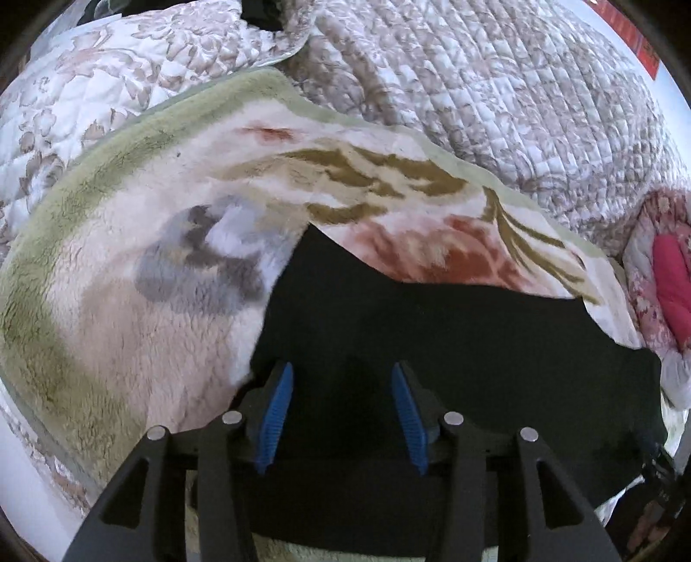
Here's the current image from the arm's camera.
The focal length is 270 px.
Checking the blanket at (x=130, y=260) against the pants at (x=475, y=346), the one with less depth is the blanket.
The distance from the pants at (x=475, y=346) to the blanket at (x=130, y=260) is 22.4 cm.
Relative to the spot at pixel (x=534, y=417), the spot at pixel (x=536, y=263) is further back by 13.1 cm.
In camera coordinates, the spot at pixel (x=492, y=467) has a depth of 6.2 cm.
Measured from the camera, the spot at pixel (x=390, y=139) is 25.9 cm away.
